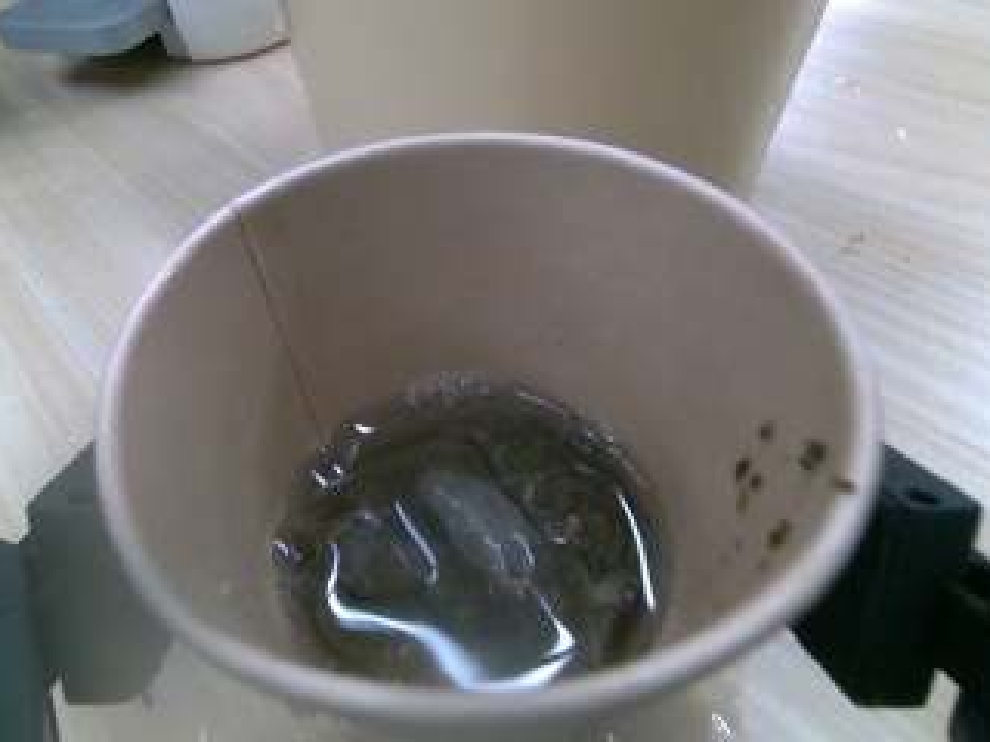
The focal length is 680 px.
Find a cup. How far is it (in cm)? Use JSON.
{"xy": [645, 75], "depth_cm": 13.4}
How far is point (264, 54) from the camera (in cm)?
29.5
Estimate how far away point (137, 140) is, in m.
0.258
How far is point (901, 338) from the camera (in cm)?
16.4
